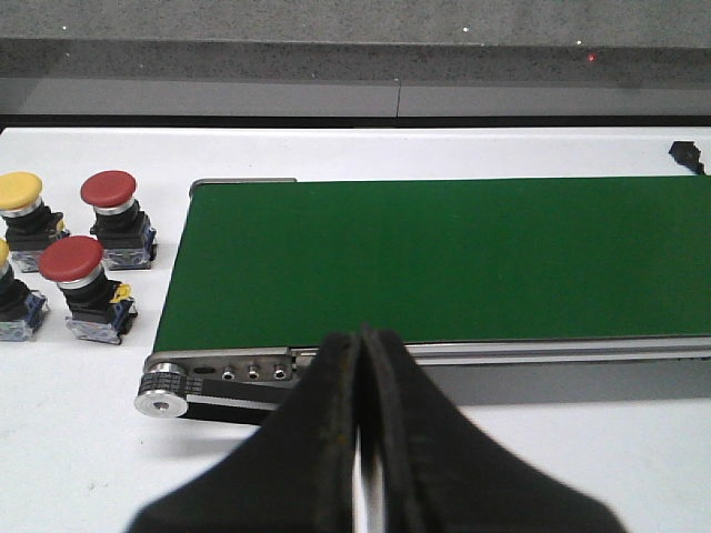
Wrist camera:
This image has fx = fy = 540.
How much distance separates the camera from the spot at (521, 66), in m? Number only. 0.547
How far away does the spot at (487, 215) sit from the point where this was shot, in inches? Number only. 15.4
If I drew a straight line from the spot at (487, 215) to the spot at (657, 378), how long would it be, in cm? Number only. 16.0
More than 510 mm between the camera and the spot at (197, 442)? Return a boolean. false
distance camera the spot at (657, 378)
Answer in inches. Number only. 14.9
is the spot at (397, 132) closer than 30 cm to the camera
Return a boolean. false
